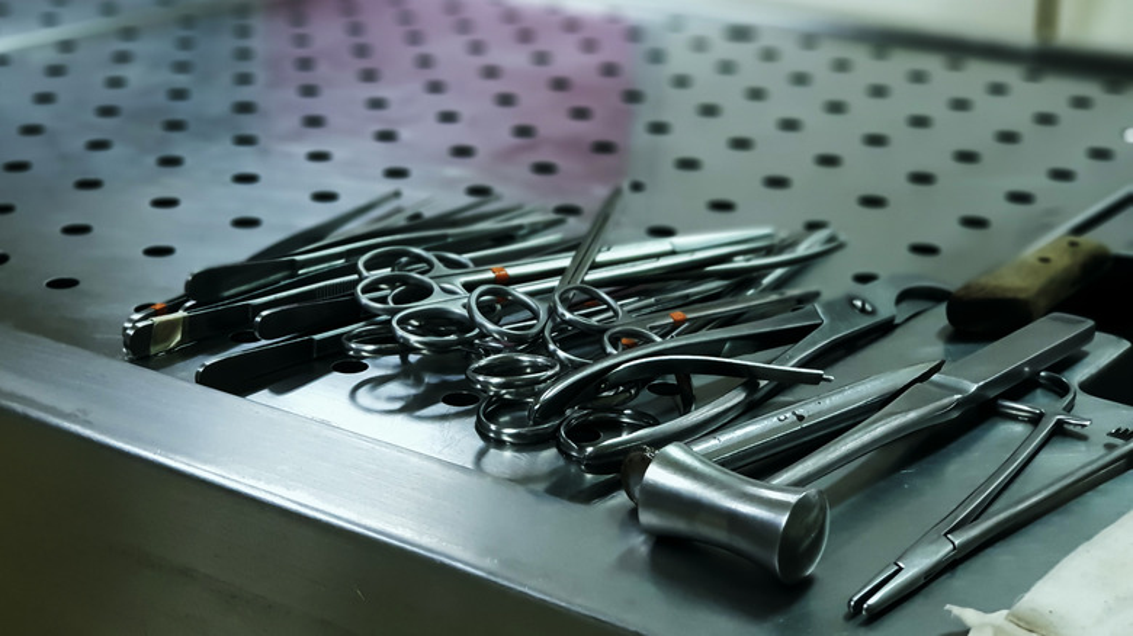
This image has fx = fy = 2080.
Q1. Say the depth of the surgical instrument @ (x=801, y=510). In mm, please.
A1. 674

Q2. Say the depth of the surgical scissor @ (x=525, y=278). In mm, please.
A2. 887

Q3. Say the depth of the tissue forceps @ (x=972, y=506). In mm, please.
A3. 725

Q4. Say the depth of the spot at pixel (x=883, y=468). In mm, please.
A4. 764

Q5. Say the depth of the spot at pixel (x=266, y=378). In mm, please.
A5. 831

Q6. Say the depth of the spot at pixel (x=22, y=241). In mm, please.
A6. 963

